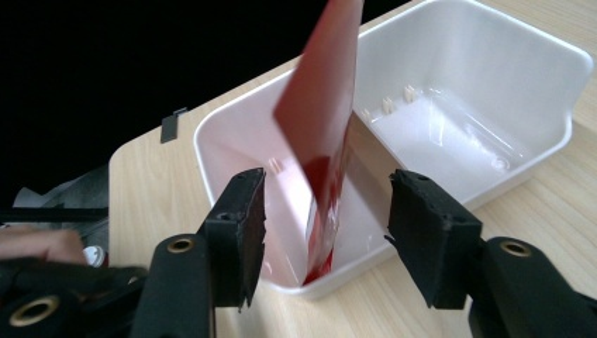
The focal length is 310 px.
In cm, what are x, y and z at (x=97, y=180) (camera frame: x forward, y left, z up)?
(134.9, 88.8, -5.4)

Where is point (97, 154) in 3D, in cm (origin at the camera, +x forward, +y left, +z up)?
(113.6, 74.8, 5.4)

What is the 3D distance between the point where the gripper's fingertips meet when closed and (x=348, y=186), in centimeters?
16.6

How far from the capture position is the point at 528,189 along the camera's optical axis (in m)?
0.231

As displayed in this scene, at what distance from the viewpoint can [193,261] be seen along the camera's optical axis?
6.5cm

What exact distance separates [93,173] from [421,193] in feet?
5.297

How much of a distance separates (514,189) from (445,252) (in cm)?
20.8

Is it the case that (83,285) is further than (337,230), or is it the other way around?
(337,230)

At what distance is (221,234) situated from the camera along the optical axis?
2.85 inches

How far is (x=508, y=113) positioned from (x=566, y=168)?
0.059 metres

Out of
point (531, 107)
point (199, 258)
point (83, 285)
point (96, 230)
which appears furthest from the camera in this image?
point (96, 230)

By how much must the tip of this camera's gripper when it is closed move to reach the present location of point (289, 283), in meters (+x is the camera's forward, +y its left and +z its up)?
(0.120, 0.015, -0.081)

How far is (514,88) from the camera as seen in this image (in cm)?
22.6

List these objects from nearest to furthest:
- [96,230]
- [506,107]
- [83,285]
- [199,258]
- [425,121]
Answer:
[199,258] < [83,285] < [506,107] < [425,121] < [96,230]

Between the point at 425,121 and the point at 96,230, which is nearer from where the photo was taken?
the point at 425,121

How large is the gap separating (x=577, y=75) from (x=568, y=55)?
13 mm

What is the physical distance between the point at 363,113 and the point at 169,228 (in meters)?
0.226

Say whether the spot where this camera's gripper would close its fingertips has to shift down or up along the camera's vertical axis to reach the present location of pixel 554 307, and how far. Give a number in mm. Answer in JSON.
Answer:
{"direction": "down", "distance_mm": 17}

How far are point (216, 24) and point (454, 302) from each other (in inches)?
39.75

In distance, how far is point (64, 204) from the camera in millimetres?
1327

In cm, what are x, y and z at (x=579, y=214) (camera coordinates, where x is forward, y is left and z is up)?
(21.3, -19.7, -3.2)

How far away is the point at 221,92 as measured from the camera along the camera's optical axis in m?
1.112

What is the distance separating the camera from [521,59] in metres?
0.212

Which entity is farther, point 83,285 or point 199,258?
point 83,285

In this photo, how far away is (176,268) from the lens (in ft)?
0.205

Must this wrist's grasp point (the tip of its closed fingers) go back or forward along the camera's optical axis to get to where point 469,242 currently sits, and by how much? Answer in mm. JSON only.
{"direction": "back", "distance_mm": 41}

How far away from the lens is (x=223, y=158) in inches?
9.83
